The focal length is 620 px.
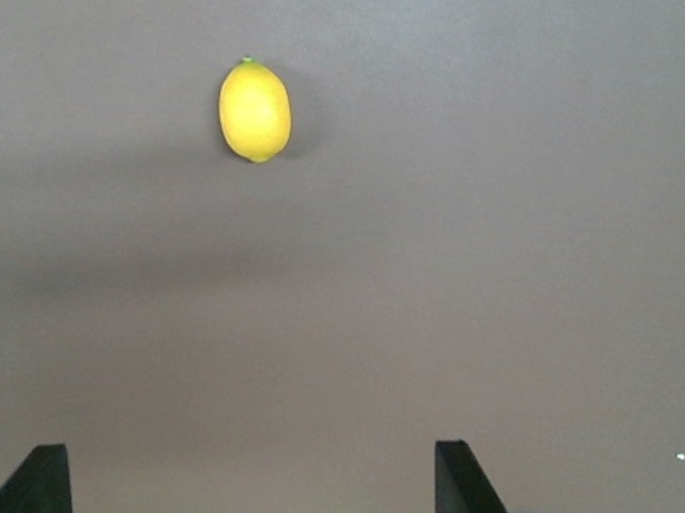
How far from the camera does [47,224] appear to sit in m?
0.596

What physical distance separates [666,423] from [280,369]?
41.7 centimetres

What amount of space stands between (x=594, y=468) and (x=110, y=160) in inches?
23.90

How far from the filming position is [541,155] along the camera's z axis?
1.981ft

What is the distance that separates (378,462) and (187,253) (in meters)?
0.308

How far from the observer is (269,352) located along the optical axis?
2.127ft

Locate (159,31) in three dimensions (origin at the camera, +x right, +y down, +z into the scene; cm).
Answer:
(-16.8, -20.7, 55.0)

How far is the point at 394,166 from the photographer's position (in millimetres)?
599

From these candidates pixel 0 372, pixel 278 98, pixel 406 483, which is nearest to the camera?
pixel 278 98

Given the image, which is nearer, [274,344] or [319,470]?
[274,344]

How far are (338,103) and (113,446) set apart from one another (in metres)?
0.438

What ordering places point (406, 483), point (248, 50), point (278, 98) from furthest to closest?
1. point (406, 483)
2. point (248, 50)
3. point (278, 98)

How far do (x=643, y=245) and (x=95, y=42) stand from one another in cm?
56.4

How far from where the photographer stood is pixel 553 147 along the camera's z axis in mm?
602

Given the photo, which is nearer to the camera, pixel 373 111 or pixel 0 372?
pixel 373 111

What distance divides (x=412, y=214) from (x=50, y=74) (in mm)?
369

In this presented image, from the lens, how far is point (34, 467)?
0.133 metres

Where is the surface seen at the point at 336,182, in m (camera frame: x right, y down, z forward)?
(-0.006, -0.072, 0.601)

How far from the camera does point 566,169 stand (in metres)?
0.610

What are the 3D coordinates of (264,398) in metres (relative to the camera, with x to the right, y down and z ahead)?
(-0.084, 0.149, 0.663)

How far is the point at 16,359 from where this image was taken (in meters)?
0.635

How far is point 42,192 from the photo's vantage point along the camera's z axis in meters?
0.587

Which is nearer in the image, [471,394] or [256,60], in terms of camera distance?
[256,60]
